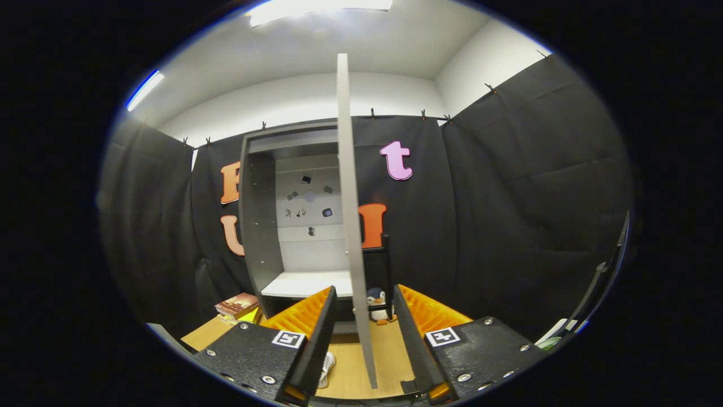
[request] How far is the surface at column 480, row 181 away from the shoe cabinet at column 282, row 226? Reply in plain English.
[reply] The surface at column 480, row 181 and the shoe cabinet at column 282, row 226 are 110.3 cm apart.
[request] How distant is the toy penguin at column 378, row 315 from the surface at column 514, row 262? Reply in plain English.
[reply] The vector from the surface at column 514, row 262 to the toy penguin at column 378, row 315 has a length of 77.6 cm.
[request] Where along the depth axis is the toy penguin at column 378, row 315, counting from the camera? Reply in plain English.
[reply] Measured from the camera, the toy penguin at column 378, row 315 is 68.7 cm away.
